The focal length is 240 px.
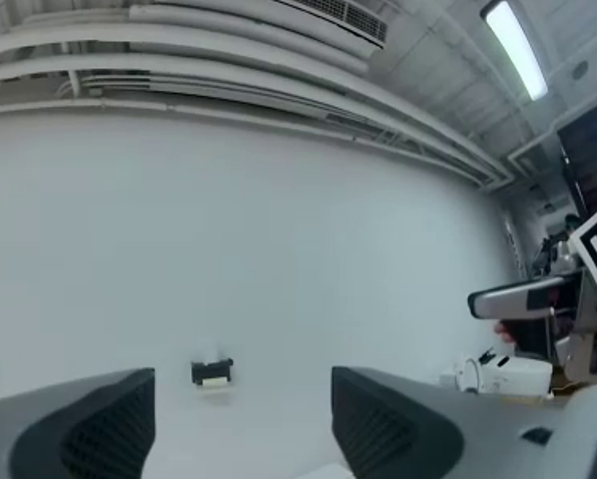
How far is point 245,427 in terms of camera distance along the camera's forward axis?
872mm

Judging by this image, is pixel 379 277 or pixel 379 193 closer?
pixel 379 277

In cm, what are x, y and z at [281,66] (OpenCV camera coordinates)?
(-5.5, -95.4, 118.1)

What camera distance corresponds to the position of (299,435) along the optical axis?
38.30 inches

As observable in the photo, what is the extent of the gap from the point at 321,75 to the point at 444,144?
4.693 ft

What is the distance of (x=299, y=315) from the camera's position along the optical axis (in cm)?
118.0

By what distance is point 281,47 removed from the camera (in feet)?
3.541

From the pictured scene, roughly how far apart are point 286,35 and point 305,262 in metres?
1.193

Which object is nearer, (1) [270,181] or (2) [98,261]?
(2) [98,261]

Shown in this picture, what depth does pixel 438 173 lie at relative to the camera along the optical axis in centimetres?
252.5

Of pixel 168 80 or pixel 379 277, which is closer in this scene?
pixel 168 80

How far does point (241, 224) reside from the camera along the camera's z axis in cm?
118.7

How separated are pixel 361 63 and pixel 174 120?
1.153 meters

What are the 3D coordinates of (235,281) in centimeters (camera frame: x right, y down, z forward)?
(-28.9, 19.7, 107.3)

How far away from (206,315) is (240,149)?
3.126 ft

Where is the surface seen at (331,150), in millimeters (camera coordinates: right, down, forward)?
(248, -639, 1726)

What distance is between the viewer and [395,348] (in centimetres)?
143.2

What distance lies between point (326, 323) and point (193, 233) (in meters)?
0.817

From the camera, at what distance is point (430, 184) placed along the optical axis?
2322mm

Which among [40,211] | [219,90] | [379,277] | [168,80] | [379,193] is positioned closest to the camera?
[40,211]

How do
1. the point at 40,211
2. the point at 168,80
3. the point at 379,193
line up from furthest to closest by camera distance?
the point at 379,193 → the point at 168,80 → the point at 40,211

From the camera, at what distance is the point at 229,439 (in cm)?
81.8

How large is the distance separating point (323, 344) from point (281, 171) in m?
1.004
